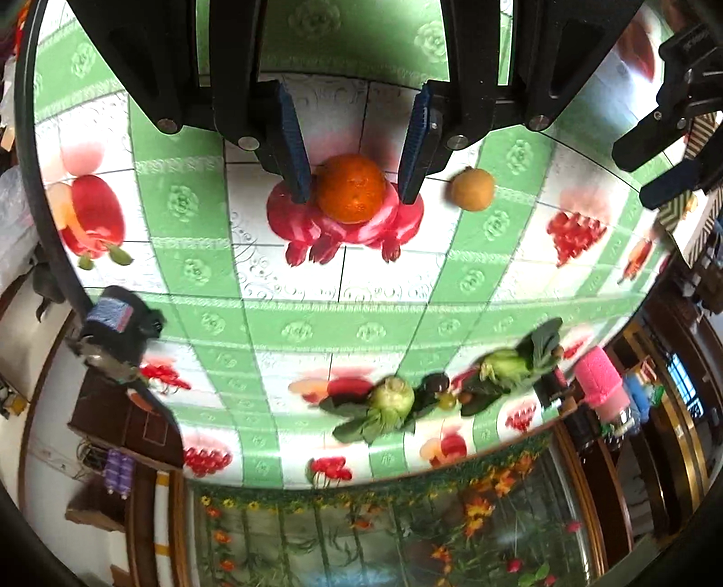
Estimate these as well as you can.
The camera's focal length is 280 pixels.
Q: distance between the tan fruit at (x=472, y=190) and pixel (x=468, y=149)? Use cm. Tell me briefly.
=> Around 2.6 cm.
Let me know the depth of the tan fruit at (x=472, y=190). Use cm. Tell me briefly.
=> Roughly 13.3 cm from the viewpoint.
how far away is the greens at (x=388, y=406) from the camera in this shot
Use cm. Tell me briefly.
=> I'd estimate 25.6 cm.
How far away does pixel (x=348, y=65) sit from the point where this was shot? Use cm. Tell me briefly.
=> Around 10.4 cm.
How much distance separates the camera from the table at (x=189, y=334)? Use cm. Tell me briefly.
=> About 19.7 cm.
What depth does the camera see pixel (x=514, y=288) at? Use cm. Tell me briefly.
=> Depth: 21.4 cm.
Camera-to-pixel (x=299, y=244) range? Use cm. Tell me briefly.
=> 16.1 cm from the camera.
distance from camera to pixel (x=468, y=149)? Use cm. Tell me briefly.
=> Somewhere near 13.7 cm.
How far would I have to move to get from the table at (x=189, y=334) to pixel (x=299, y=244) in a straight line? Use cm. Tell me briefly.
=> They're about 13.4 cm apart.
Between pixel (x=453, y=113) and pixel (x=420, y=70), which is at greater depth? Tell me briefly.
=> Pixel (x=420, y=70) is the farther one.
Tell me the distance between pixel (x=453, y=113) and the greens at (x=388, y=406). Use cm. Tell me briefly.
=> Estimated: 26.5 cm.
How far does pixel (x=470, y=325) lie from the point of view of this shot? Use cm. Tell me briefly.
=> Roughly 23.7 cm.
